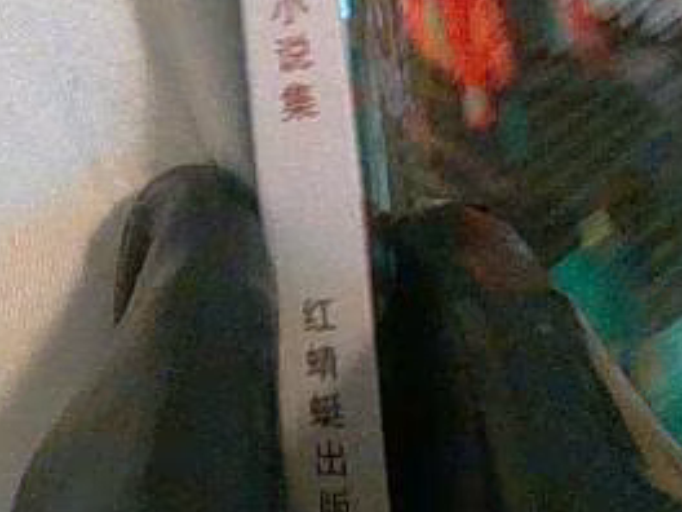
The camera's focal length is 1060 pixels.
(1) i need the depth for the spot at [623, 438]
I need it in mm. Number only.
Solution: 68
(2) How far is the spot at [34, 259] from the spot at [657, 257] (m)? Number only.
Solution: 0.103
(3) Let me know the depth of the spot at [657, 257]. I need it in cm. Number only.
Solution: 16.5
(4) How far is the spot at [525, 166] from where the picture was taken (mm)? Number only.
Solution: 137
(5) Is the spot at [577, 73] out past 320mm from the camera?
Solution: Nope.
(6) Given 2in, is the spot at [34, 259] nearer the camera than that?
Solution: Nope.
